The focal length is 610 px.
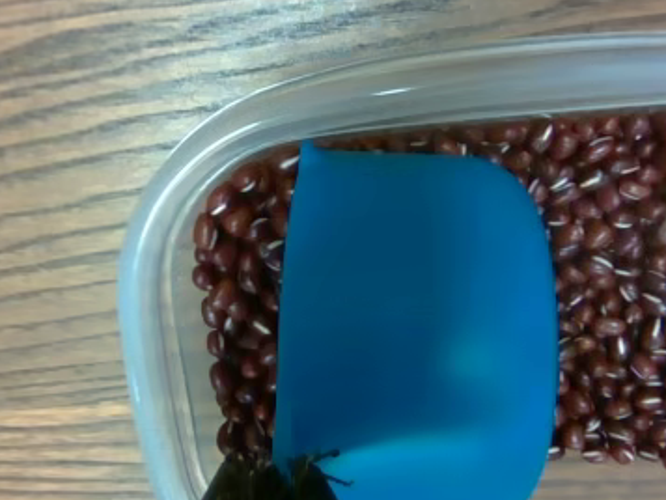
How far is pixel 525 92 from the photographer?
16.9 centimetres

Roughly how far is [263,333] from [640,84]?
0.395 feet

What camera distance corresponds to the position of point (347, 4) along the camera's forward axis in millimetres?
172

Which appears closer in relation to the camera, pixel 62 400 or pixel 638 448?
pixel 638 448

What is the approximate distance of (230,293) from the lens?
151 mm

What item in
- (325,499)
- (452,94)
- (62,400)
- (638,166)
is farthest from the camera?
(62,400)

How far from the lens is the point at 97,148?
0.584ft

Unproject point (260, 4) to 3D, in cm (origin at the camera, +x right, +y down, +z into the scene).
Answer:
(-2.1, -6.9, 17.1)

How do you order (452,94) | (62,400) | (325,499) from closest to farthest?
(325,499), (452,94), (62,400)

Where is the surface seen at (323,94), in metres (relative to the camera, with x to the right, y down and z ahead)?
(-0.003, -0.044, 0.173)

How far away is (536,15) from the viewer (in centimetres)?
17.4

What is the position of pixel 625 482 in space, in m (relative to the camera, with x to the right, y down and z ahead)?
(0.099, 0.079, 0.209)

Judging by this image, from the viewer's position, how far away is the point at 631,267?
155 mm

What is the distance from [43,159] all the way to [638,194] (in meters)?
0.163

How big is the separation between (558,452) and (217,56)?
14.7 centimetres

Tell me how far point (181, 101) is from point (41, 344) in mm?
92

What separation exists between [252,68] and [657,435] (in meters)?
0.147

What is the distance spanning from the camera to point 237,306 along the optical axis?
0.152 meters

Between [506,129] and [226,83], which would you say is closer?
[506,129]

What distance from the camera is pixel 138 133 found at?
17.7cm

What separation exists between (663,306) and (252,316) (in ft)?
0.335

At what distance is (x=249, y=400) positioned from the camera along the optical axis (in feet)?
0.519
